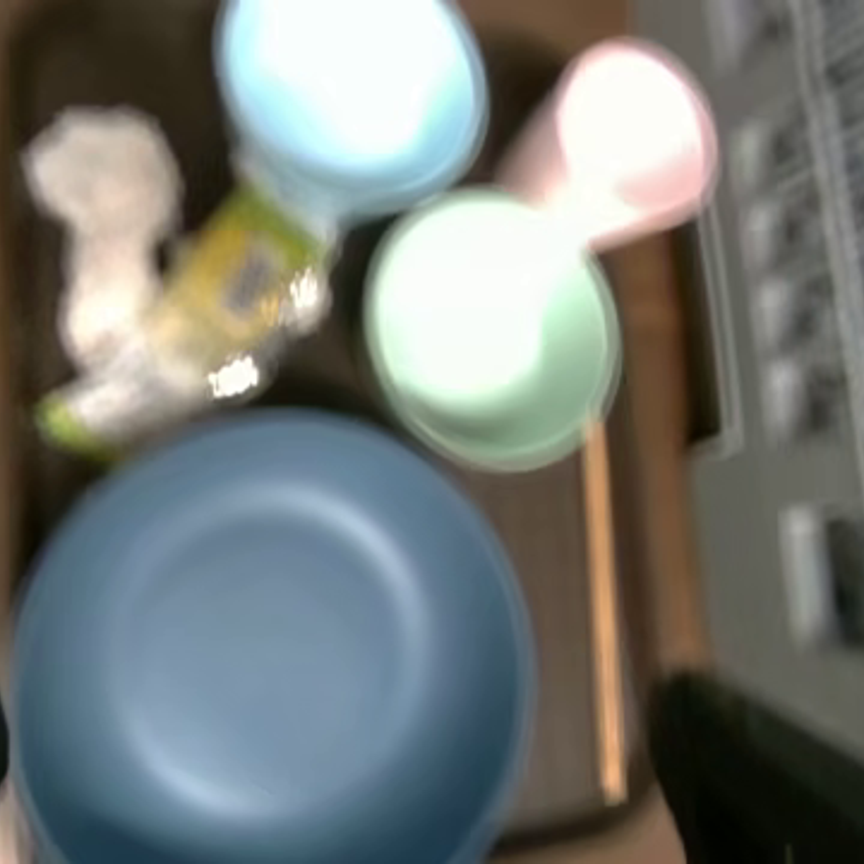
Estimate the left/right move needed to align the gripper with the dark blue plate near x=277, y=682. I need it in centimetres.

Left by 1.9 centimetres.

Tell me the sideways offset of the brown tray near x=106, y=51 relative to the end effector. I need it in centimetres.

Left by 9.9 centimetres.

What's the remaining forward stroke to the brown tray near x=106, y=51? I need it in centimetres.

32.3 centimetres.

